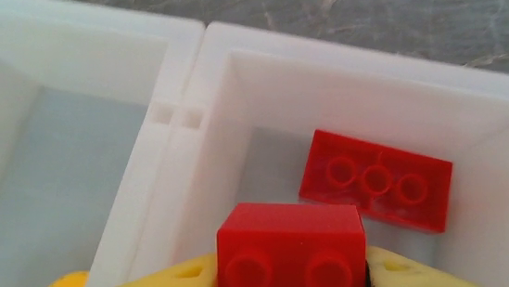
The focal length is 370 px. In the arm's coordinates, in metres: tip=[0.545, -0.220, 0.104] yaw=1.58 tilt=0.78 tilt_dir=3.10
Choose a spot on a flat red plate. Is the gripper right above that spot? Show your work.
Flat red plate: pixel (375, 181)
Going straight down, the gripper lands at: (296, 268)
Gap right in the image: about 0.037 m
Gap up in the image: about 0.035 m
Image right, in the arm's axes = (cos(yaw), sin(yaw)) = (cos(1.58), sin(1.58)) = (-0.009, 1.000)
Image up, in the arm's axes = (-sin(yaw), cos(yaw)) = (-1.000, -0.009)
Move = gap right * image right + gap up * image up = 0.037 * (-0.009, 1.000) + 0.035 * (-1.000, -0.009) = (-0.035, 0.037) m
Goal = tip + move = (0.545, -0.220) + (-0.035, 0.037) = (0.510, -0.183) m
Length of the move = sqrt((-0.035)^2 + 0.037^2) = 0.051 m
Lined up (within 0.02 m)? 0.051 >= 0.02, so no
